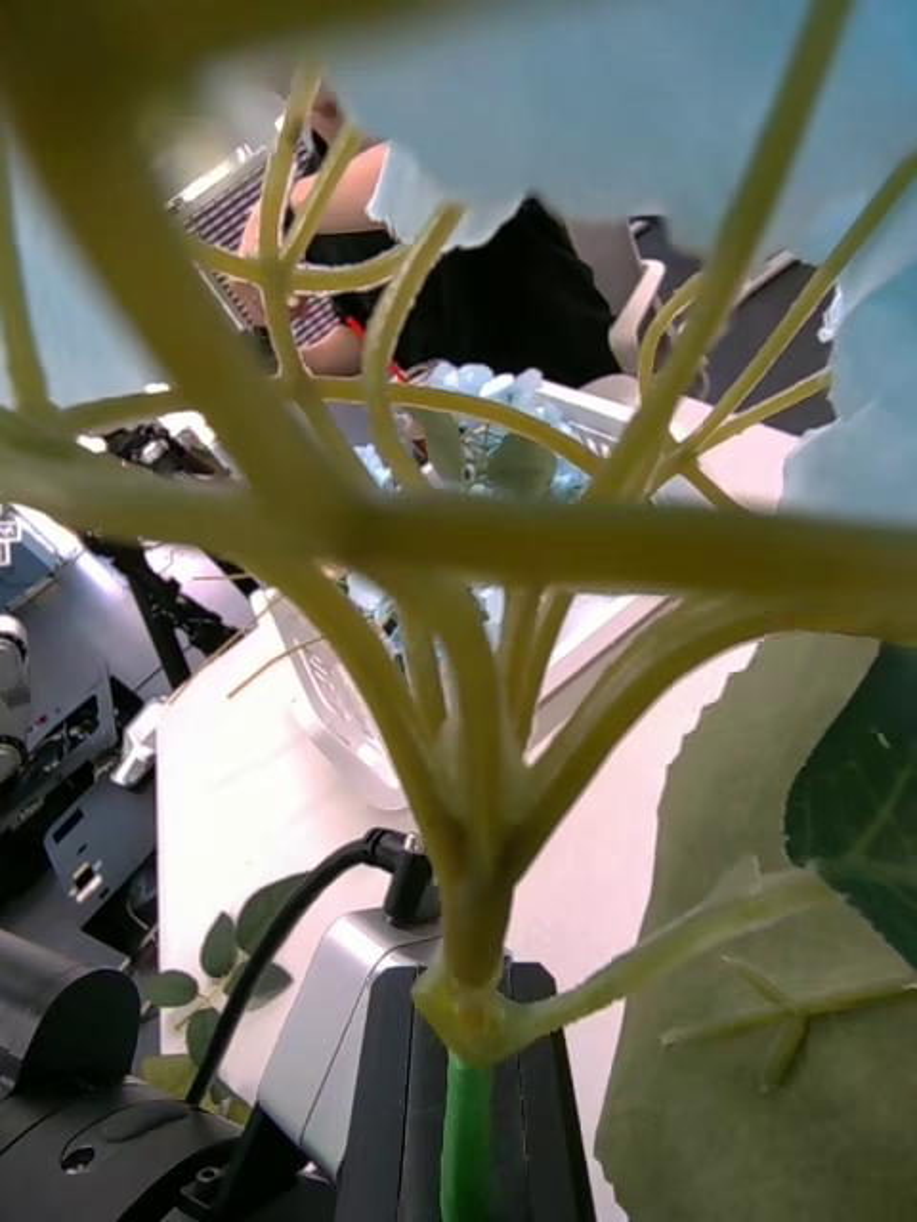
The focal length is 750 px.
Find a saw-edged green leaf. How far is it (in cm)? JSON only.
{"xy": [218, 951], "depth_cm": 60.0}
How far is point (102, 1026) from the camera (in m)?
0.227
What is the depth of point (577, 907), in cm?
47.6
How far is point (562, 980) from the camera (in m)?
0.449
